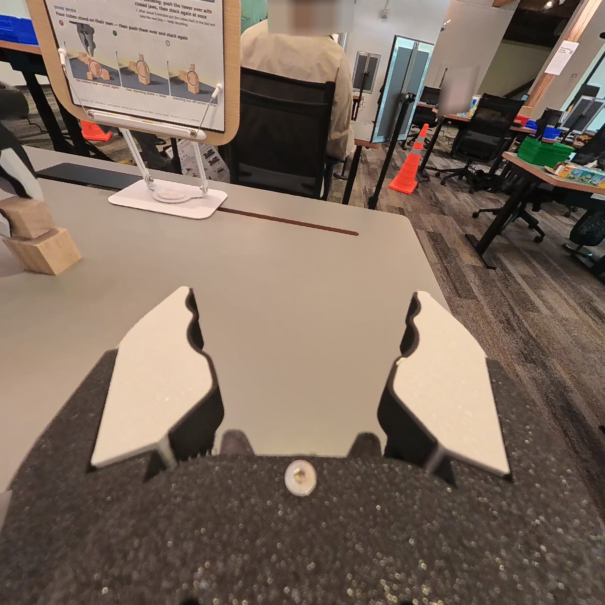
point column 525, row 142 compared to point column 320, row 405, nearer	point column 320, row 405
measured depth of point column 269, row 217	61 cm
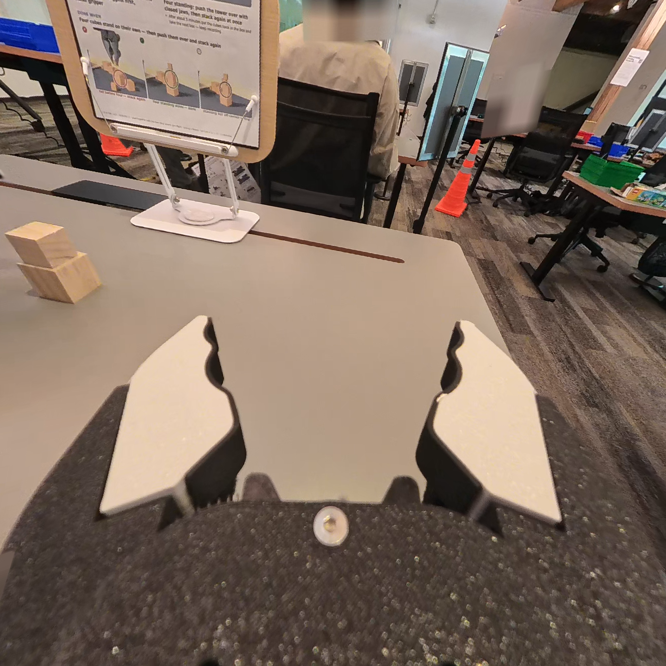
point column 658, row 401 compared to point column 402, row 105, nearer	point column 658, row 401
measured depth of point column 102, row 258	46 cm
